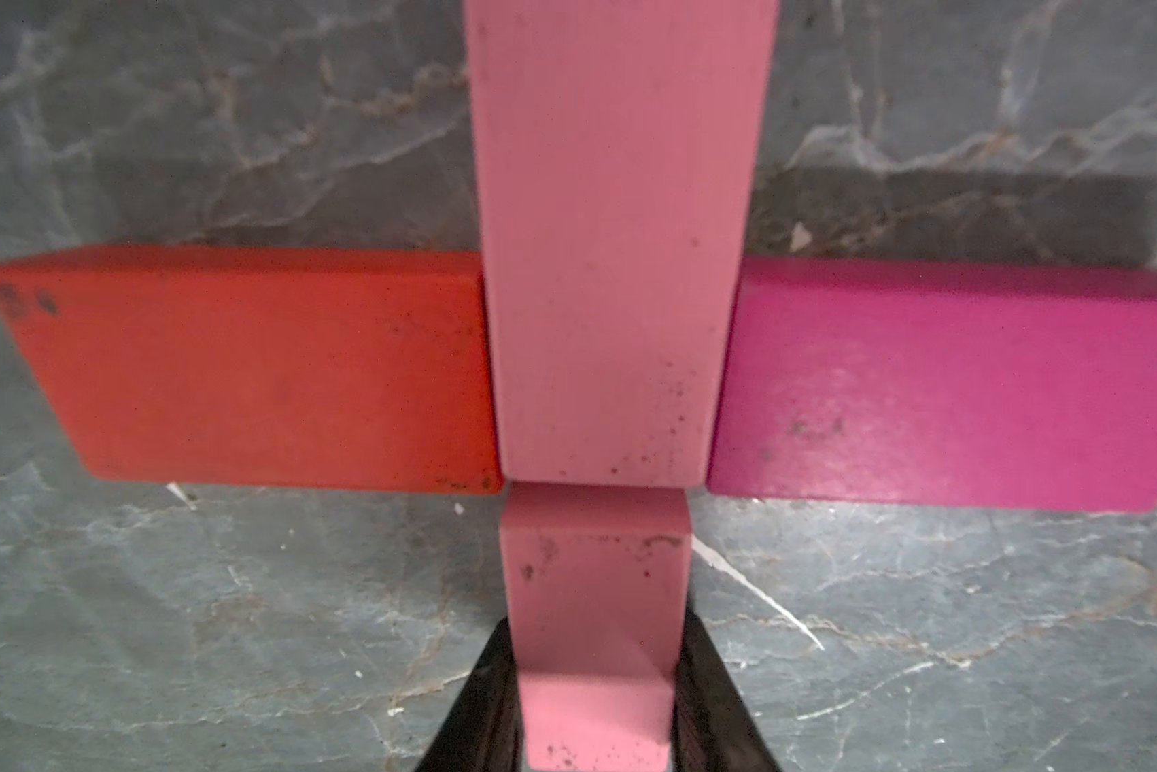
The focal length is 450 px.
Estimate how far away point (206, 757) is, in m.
0.124
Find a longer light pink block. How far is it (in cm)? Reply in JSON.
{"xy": [618, 233], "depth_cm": 4.9}
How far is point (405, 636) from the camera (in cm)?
9.9
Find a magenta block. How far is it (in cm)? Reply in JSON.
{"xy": [964, 395], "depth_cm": 5.5}
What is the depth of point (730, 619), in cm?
9.4
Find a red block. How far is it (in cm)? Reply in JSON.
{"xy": [258, 375], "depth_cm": 5.7}
